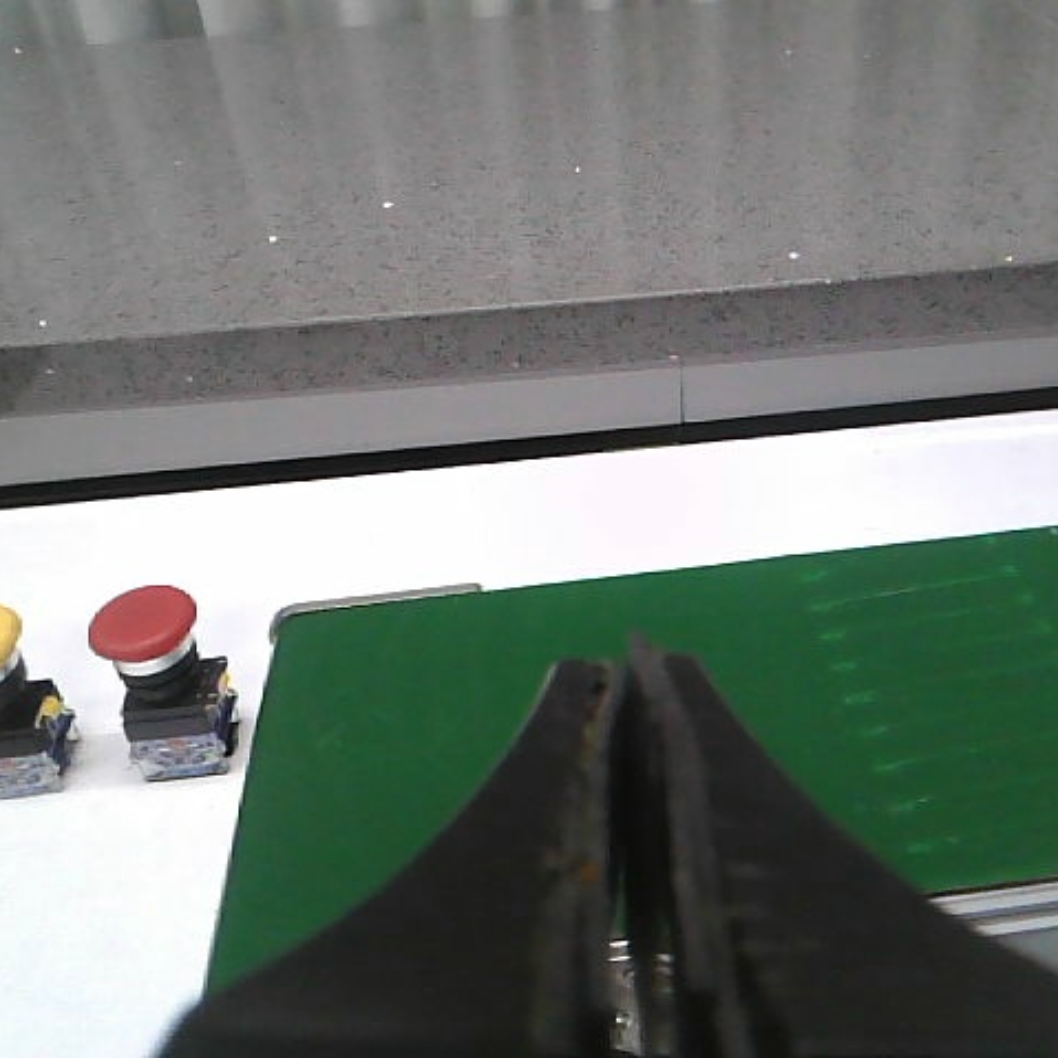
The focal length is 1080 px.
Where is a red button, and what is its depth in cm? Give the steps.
Position in the image: (146, 621)
Endpoints: (91, 623), (193, 623)
Size in the image = 193 - 91 = 102 px
Real size ~ 3.8 cm
Depth = focal length * real size / size in the image = 1080 * 3.8 / 102 = 40.2 cm
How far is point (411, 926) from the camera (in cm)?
6.6
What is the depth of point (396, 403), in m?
0.589
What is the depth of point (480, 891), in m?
0.071
